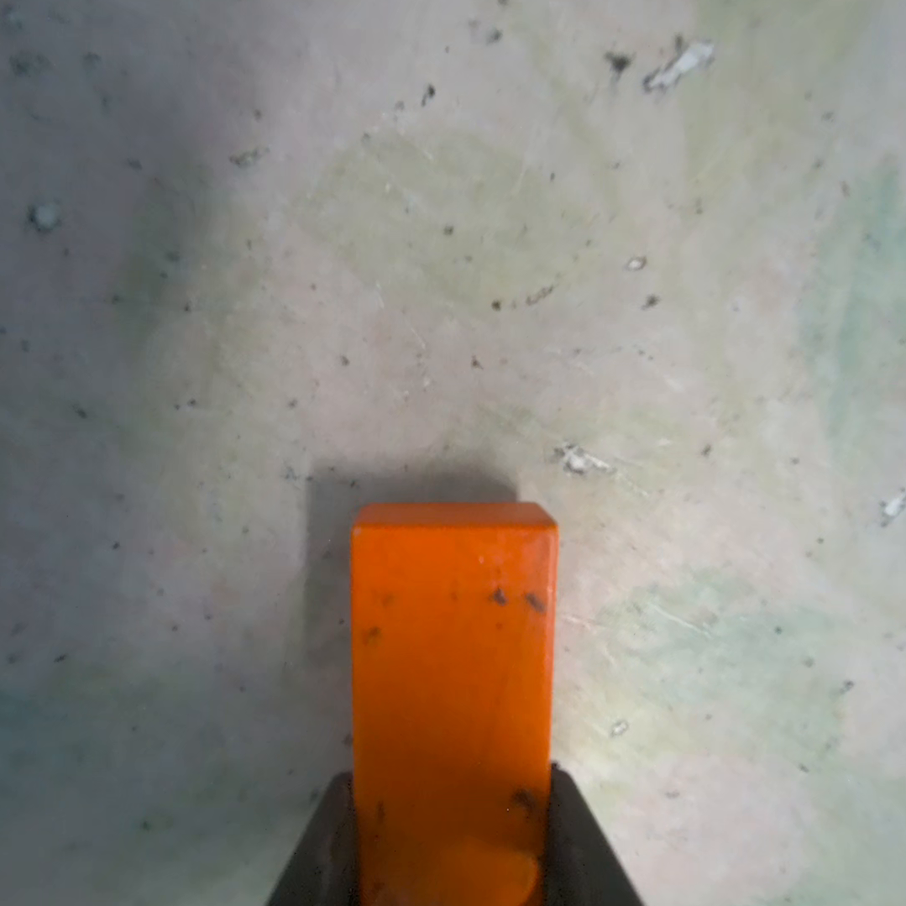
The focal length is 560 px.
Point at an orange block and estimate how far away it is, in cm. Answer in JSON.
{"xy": [454, 569], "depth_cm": 7.7}
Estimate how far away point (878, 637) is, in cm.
10.1
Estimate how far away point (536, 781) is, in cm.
8.0
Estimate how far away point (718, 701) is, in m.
0.10
